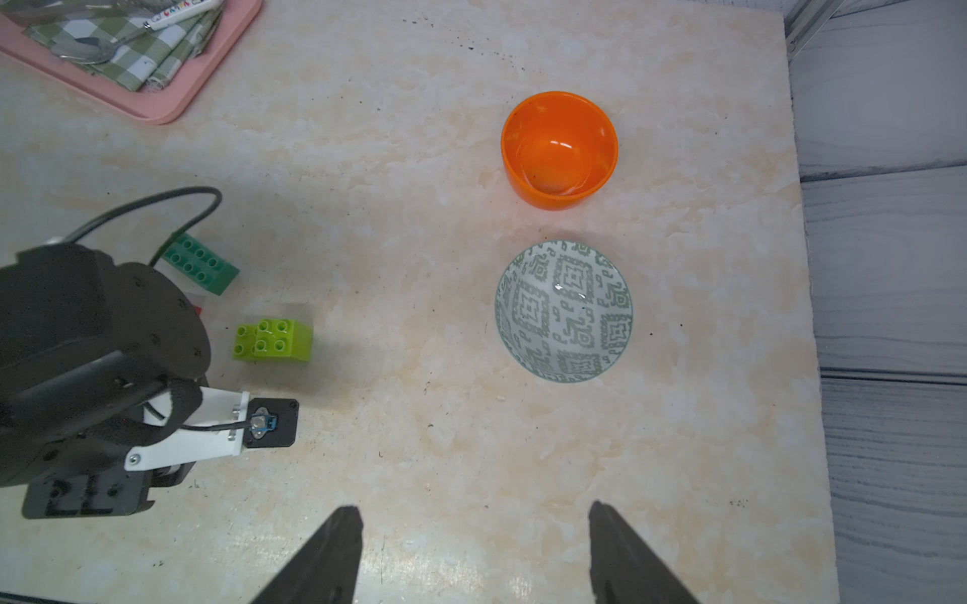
Input: Would lining up on the patterned bowl at x=562, y=305 mean heading right? Yes or no?
Output: Yes.
Input: How far to the left or right of where the gripper is pointing is the orange bowl at x=559, y=139?
Output: Probably 0.080 m right.
Input: Forward gap along the gripper's pointing direction between gripper tips and the orange bowl at x=559, y=139?
Output: 0.321 m.
